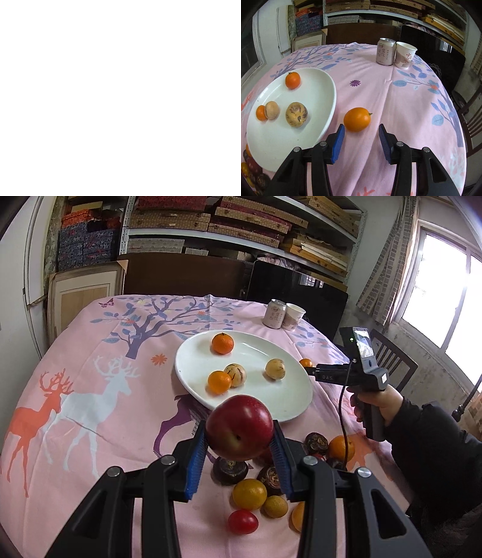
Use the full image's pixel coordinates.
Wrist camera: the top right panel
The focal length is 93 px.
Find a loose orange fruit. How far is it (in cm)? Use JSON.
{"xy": [357, 119], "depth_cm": 12.3}
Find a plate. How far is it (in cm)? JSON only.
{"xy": [309, 93], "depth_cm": 18.3}
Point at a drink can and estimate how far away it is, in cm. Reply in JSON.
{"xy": [386, 52], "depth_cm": 25.8}
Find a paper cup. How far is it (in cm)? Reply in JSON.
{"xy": [405, 56], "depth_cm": 24.0}
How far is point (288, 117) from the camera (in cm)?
10.6
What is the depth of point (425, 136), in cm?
12.3
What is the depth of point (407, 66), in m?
0.274
